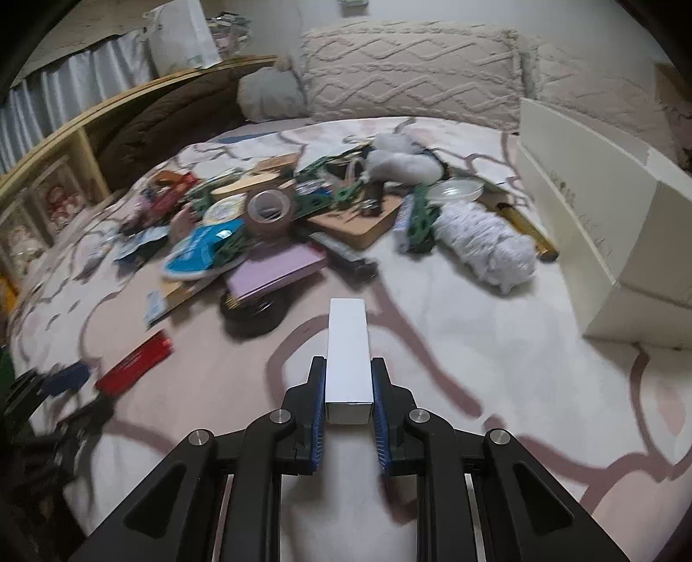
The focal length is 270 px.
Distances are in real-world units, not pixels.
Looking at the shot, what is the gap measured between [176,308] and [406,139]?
264 mm

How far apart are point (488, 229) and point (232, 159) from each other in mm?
517

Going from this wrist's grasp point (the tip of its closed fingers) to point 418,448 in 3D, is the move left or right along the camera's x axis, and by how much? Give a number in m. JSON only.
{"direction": "right", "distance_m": 0.019}

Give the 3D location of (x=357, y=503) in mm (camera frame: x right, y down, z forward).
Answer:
(4, 85, 86)

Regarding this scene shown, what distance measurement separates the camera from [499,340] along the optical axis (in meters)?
0.135

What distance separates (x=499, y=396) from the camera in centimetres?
11.3

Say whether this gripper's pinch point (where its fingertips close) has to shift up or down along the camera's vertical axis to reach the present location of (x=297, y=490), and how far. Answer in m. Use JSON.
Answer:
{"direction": "down", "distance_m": 0.047}

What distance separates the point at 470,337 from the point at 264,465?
0.411ft

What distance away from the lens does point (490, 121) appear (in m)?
0.537

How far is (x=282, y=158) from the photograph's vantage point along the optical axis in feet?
1.295

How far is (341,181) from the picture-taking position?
28.2 centimetres

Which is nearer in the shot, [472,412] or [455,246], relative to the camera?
[472,412]

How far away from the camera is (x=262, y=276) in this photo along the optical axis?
0.562ft

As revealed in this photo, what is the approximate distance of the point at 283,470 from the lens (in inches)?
2.54

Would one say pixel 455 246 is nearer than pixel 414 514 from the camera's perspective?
No

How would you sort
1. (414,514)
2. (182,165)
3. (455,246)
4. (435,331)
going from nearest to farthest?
(414,514)
(435,331)
(455,246)
(182,165)

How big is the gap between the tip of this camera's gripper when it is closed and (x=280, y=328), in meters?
0.059

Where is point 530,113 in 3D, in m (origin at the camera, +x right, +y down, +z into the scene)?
(0.222, -0.225, 0.209)

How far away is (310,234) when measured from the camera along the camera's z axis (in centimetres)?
20.8

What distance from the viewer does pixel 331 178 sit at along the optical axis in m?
0.288

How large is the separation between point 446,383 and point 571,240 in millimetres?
152

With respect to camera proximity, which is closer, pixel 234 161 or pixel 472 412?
pixel 472 412

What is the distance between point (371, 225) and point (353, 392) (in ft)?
0.470

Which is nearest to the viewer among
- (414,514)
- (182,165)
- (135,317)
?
(414,514)

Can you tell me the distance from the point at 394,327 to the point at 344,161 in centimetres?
23.5

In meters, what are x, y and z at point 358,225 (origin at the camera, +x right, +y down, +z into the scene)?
(0.008, -0.058, 0.208)

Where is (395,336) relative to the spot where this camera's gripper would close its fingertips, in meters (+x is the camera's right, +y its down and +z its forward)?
(0.025, -0.015, 0.019)
